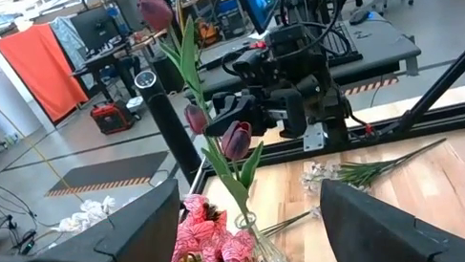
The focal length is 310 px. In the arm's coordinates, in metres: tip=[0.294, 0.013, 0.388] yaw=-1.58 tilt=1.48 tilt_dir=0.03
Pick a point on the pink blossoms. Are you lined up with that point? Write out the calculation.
Pink blossoms: pixel (222, 261)
Where the gripper would land if lowered vertically: below the picture
Offset right in the picture ≈ -0.027 m
Offset up in the picture ≈ 0.016 m
Picture right, in the arm's axes = (cos(yaw), sin(yaw)) = (cos(-1.58), sin(-1.58)) = (-0.009, -1.000)
Picture up, in the arm's axes = (-sin(yaw), cos(yaw)) = (1.000, -0.009)
Move = offset right × picture right + offset up × picture up = -0.027 × (-0.009, -1.000) + 0.016 × (1.000, -0.009) = (0.016, 0.027) m
Target = tip + move = (0.294, 0.013) + (0.016, 0.027) = (0.310, 0.040) m
Length of the move = √(0.016² + 0.027²) = 0.031 m
Lined up (within 0.02 m)? 0.031 ≥ 0.02, so no
